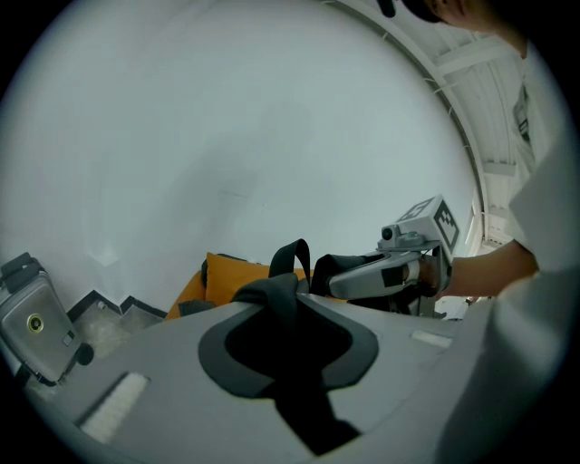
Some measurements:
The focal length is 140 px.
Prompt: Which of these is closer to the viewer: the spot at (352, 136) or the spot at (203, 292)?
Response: the spot at (203, 292)

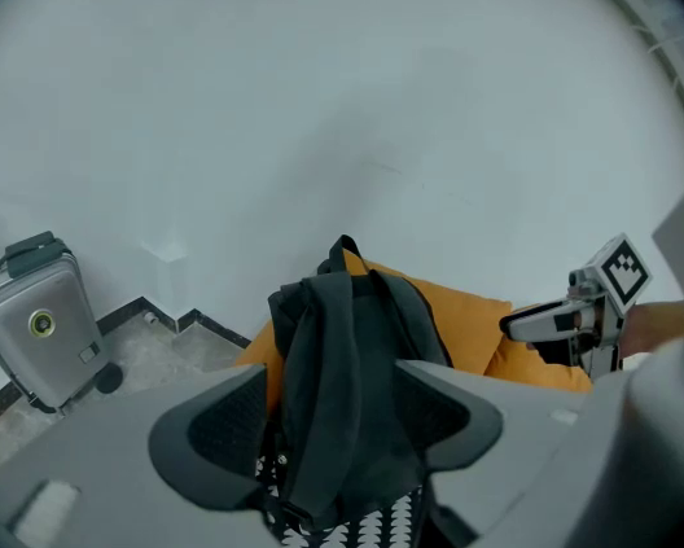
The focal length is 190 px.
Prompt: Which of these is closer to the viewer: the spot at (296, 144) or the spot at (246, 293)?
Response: the spot at (296, 144)

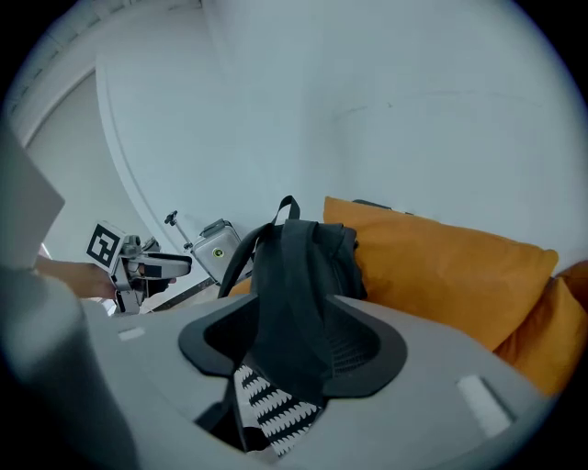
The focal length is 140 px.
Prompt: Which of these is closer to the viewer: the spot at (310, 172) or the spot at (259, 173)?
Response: the spot at (310, 172)

